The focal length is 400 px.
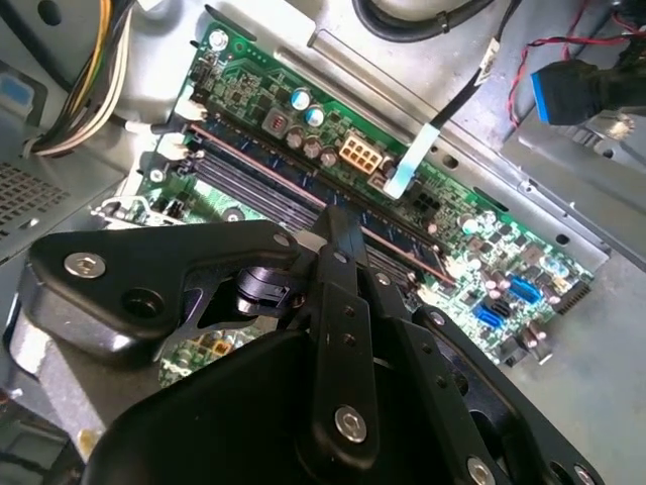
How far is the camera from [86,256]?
7.2 cm

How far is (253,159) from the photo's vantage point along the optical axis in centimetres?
16.8

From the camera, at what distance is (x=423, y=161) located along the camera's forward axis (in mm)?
197

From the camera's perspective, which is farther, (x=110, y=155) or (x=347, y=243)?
(x=110, y=155)

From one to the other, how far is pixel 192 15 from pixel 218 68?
0.03 meters

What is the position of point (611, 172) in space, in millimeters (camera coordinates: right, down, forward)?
(99, -24, 135)

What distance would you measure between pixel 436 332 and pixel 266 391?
2.28 inches

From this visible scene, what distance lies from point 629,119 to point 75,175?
225 mm

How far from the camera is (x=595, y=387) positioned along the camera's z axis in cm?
20.4

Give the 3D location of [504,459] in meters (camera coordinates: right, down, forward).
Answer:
(0.040, 0.048, 0.086)

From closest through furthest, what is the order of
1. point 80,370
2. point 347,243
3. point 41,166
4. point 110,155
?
point 80,370, point 347,243, point 41,166, point 110,155

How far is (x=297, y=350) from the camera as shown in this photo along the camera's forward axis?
8.4cm

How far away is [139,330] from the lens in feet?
0.21

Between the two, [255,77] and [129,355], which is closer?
[129,355]

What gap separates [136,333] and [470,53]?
0.615ft

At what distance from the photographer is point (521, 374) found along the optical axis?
246 mm

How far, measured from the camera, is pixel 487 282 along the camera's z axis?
0.729 ft

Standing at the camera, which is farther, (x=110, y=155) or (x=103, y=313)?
(x=110, y=155)

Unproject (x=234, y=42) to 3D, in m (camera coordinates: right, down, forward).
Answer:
(-0.038, -0.087, 0.174)

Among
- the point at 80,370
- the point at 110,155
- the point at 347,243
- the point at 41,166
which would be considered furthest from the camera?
the point at 110,155

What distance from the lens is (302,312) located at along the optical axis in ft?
0.32

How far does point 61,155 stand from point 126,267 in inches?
6.09

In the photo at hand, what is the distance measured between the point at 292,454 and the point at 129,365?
1.21 inches
